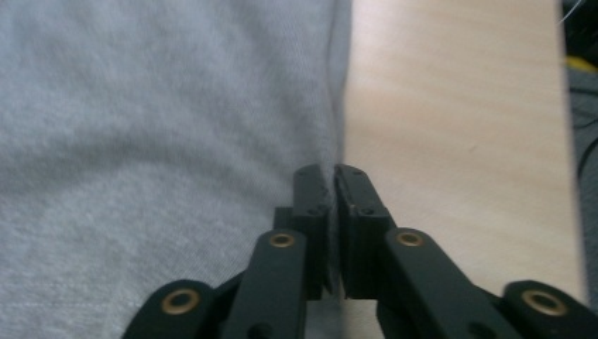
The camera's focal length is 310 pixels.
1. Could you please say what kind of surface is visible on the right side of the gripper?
It is a light tabletop with a pale wood-grain look.
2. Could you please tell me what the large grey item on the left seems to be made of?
Soft, knit-like fabric
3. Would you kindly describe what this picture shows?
A black two-fingered gripper is positioned at the edge of a piece of grey cloth lying on a light wood-toned table.
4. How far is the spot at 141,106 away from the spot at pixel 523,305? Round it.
Close to 6 inches.
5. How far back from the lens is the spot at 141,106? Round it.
About 5 inches from the camera.
